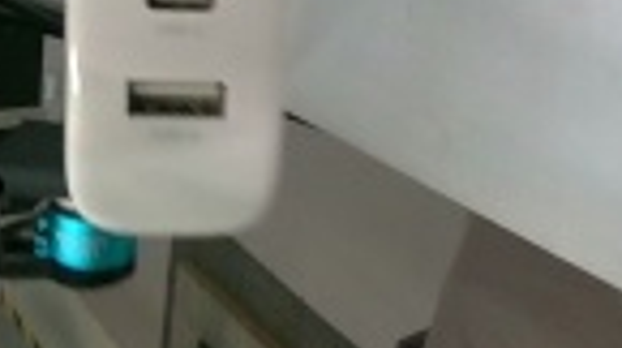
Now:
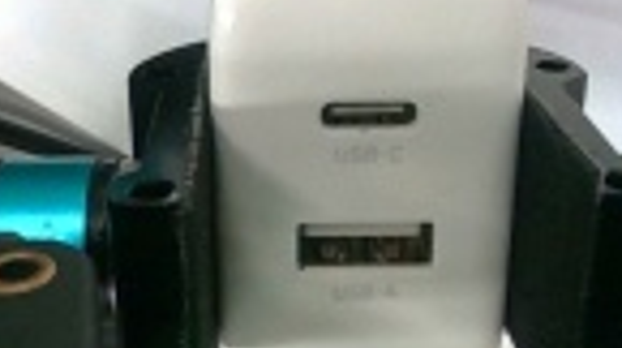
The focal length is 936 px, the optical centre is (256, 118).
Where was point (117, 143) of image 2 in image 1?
hidden
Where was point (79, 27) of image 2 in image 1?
out of view
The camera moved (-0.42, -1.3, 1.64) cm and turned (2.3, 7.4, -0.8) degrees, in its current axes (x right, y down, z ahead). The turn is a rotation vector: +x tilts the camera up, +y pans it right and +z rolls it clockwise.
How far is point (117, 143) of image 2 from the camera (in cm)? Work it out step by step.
Match in image 1: hidden, so can't triangulate
Depth by eye ≈ 42.7 cm
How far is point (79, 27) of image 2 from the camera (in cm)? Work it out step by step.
Match in image 1: out of view, so can't triangulate
Depth by eye ≈ 44.5 cm
